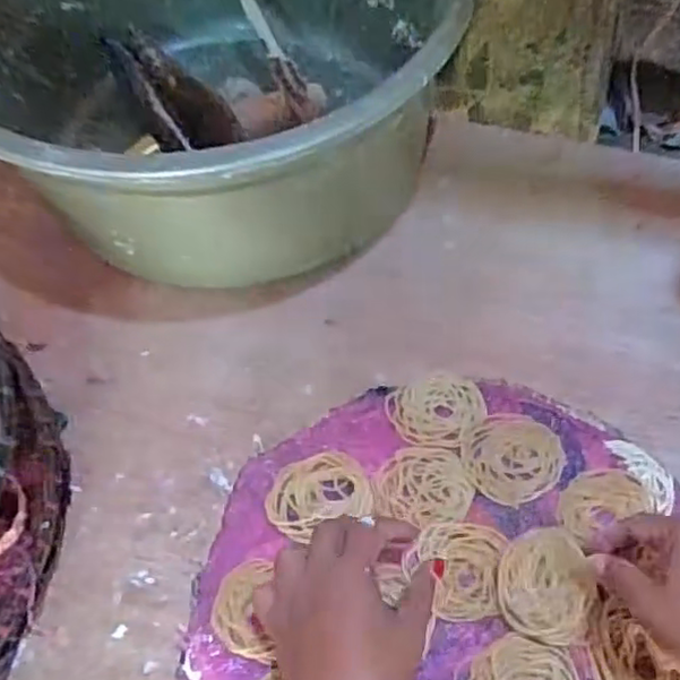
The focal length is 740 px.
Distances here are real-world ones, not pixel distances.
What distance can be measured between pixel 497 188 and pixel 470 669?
0.449 m

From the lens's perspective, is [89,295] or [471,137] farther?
[471,137]

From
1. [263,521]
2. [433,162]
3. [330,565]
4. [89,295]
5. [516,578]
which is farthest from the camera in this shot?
[433,162]

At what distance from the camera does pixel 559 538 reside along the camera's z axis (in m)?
0.473

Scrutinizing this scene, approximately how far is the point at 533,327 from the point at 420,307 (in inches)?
3.73

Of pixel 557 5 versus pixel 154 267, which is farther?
pixel 557 5

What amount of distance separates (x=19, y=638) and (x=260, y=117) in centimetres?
47.4

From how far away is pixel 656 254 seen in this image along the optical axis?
0.638m

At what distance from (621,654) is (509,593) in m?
0.080

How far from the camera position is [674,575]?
14.52 inches

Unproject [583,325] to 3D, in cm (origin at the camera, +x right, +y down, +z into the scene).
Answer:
(20.0, -1.1, 59.9)

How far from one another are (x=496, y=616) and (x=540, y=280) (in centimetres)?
30.1

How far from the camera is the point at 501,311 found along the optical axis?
61.6cm

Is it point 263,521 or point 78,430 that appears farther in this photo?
point 78,430

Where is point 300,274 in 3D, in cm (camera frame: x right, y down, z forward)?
(-3.1, -5.1, 66.6)

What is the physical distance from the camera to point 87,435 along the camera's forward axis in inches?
22.80

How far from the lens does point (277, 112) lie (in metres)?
0.728

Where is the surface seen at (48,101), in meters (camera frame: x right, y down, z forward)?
(-0.255, -0.204, 0.753)

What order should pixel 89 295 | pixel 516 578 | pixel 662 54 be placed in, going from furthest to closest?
pixel 662 54, pixel 89 295, pixel 516 578

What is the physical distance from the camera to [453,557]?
480mm

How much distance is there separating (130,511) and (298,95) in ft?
1.343

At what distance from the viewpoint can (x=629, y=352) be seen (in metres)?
0.576

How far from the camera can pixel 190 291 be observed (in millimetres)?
661
